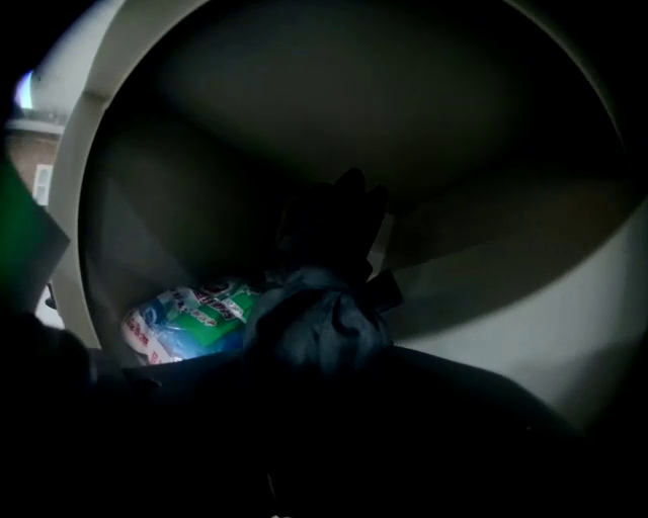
Prompt: In this picture, how far from the camera is point (210, 150) (millimetres)?
Response: approx. 149 millimeters

Prompt: how far is it point (197, 297) to point (208, 233)
I need it in millimetres.
Response: approx. 99 millimeters

Prompt: Check which of point (217, 221) and point (197, 297) is farther from the camera.
Response: point (217, 221)

Prompt: How far from the camera would you say point (223, 239) is (millimetres)?
Response: approx. 219 millimeters

Prompt: Point (224, 136) is how far from the camera (millimetres)?
Response: approx. 163 millimeters

Prompt: How much distance separates the camera from point (208, 233) (millimetres)?
Response: approx. 190 millimeters

